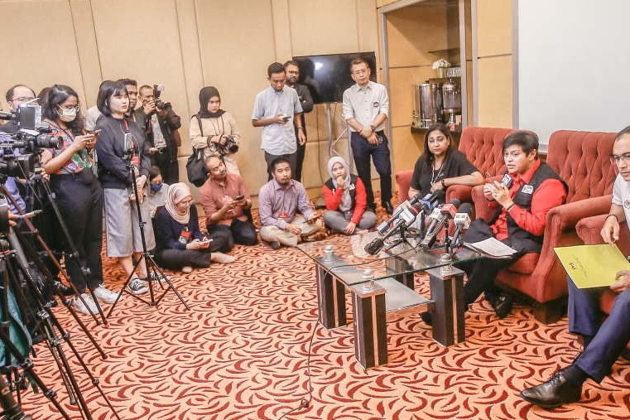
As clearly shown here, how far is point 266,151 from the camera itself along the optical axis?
18.4 feet

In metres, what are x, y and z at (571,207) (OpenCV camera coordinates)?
(1.27, -0.01, 2.71)

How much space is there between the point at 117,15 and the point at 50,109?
8.97ft

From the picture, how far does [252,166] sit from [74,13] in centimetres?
239

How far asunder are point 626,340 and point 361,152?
3612mm

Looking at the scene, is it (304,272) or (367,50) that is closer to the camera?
(304,272)

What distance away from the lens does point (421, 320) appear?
10.0ft

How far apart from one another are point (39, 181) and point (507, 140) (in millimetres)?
2740

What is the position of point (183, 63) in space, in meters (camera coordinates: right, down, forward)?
(-1.42, -1.57, 5.83)

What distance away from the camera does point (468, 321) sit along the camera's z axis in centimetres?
301

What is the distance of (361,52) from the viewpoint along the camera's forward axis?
641cm

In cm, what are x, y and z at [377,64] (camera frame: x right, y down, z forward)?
(76, -175, 661)

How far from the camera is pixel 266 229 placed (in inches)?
183

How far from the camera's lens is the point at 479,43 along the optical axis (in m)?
4.66

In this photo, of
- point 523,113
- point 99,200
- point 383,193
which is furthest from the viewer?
point 383,193

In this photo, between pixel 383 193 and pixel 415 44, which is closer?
pixel 383 193

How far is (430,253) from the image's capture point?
286 centimetres

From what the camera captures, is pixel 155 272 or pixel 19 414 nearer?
pixel 19 414

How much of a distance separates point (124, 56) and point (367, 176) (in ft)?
9.21

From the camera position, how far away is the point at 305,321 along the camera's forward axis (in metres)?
3.13

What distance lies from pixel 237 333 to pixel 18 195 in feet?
4.87

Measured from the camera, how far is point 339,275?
2643mm

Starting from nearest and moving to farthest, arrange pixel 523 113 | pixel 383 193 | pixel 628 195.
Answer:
pixel 628 195
pixel 523 113
pixel 383 193
